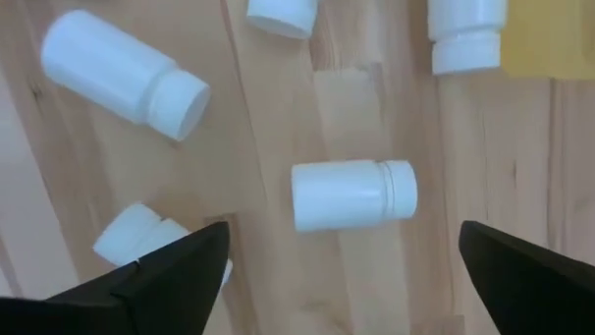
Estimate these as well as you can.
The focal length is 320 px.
(1) Gripper-to-bottle at [96, 60] alignment offset, please.
Solution: 4.5 inches to the left; 2.2 inches up
(2) How far ahead of your fingertips is the bottle at [96, 60], counting only the way the gripper faces?
Solution: 2.5 inches
